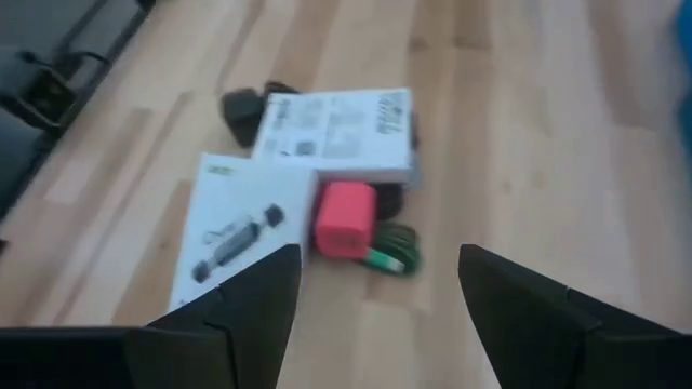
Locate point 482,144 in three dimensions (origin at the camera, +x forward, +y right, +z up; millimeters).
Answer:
(293, 112, 45)

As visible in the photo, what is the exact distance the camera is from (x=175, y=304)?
0.759 feet

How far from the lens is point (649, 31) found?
33.8 centimetres

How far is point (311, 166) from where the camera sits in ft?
0.790

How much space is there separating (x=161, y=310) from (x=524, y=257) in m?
0.260

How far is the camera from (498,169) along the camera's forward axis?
28.0 cm

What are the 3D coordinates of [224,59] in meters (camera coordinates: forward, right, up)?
(0.372, -0.133, 0.148)

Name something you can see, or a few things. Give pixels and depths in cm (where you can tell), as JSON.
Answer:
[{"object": "red block", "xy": [345, 219], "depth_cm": 21.6}, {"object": "green cable", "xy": [391, 251]}]

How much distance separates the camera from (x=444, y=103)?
318 millimetres

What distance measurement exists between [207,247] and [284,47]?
9.55 inches

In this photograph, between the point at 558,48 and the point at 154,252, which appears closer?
the point at 154,252

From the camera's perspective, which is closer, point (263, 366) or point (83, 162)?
point (263, 366)

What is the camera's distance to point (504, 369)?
3.23 inches

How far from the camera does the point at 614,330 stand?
0.189 ft

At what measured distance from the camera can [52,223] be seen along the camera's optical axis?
292 mm

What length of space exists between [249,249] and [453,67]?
0.839ft

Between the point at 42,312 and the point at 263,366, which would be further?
the point at 42,312

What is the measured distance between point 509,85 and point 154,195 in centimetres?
33.0
